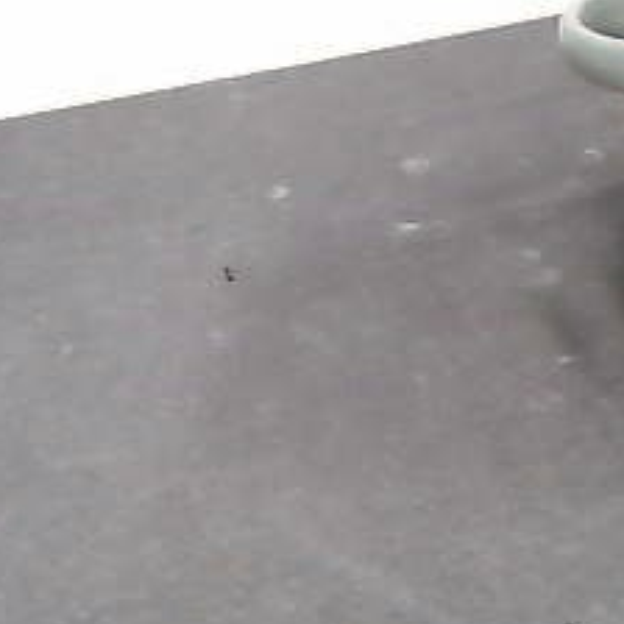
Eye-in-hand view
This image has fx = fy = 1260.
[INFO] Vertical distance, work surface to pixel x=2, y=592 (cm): 0.0
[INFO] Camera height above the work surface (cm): 20.9
